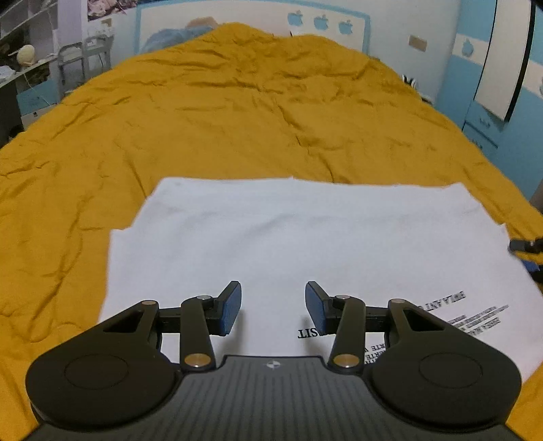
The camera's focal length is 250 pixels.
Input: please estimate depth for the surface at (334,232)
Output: Depth: 0.255m.
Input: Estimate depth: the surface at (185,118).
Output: Depth: 0.480m.
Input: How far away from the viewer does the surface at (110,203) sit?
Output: It's roughly 0.269m from the lens.
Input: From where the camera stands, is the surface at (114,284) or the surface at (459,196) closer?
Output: Closer: the surface at (114,284)
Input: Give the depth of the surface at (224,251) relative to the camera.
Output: Somewhere near 0.220m.
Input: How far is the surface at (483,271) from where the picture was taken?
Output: Estimated at 0.222m.
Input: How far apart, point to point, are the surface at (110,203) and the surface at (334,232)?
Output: I get 0.267m.
